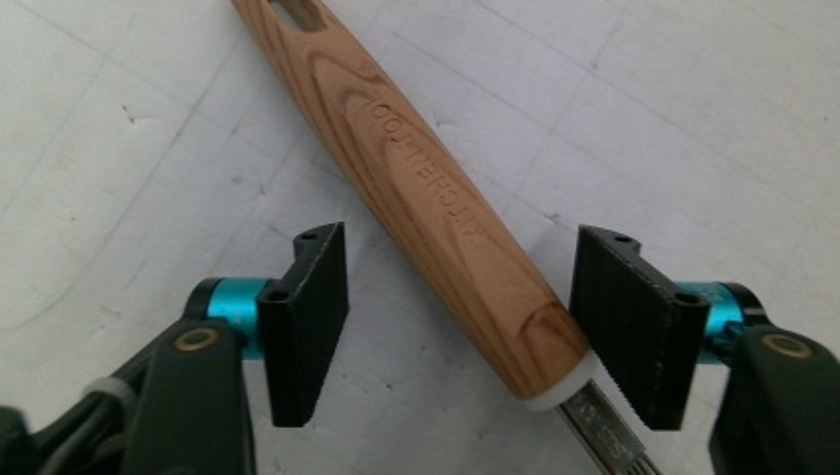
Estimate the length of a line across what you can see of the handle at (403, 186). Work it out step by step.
Actual size ≈ 2.1 cm
Edge pixels: (373, 209), (449, 152)
Apparent size = √((449 − 373)² + (209 − 152)²) = 95 px
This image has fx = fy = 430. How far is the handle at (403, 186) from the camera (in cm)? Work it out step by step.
Depth = focal length × actual size / apparent size = 430 × 2.1 / 95 = 9.5 cm
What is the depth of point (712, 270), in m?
0.11
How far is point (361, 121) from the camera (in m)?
0.09
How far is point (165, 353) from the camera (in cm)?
6.0
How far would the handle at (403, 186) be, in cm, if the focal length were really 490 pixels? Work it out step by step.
Depth = focal length × actual size / apparent size = 490 × 2.1 / 95 = 10.8 cm
